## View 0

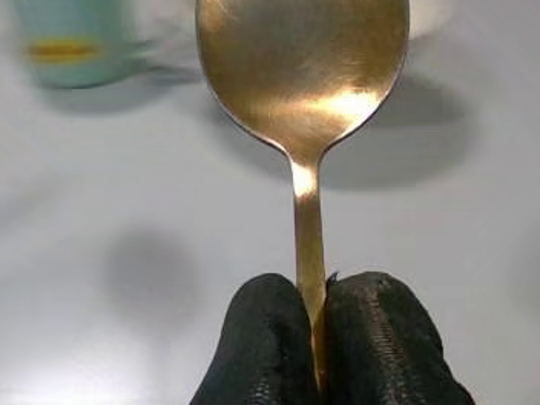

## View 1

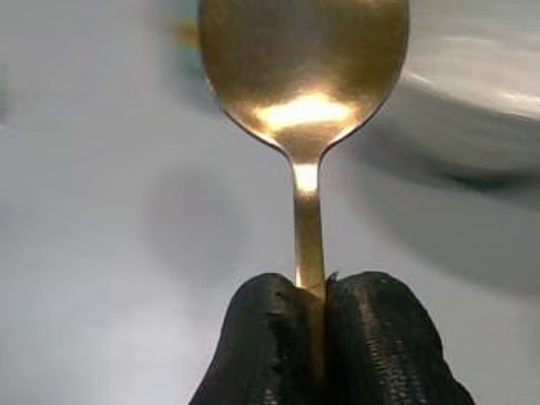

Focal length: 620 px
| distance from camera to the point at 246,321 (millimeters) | 79 |
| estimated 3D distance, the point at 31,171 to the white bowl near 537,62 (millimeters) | 260 |
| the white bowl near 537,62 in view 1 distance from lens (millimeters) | 328 |
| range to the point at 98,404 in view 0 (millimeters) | 218 |
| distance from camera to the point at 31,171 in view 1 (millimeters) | 289 |
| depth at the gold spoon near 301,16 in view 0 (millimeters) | 123 |
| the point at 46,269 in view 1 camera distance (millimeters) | 244 |
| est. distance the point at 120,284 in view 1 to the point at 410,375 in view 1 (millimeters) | 189 |
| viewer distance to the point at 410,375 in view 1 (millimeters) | 67 |
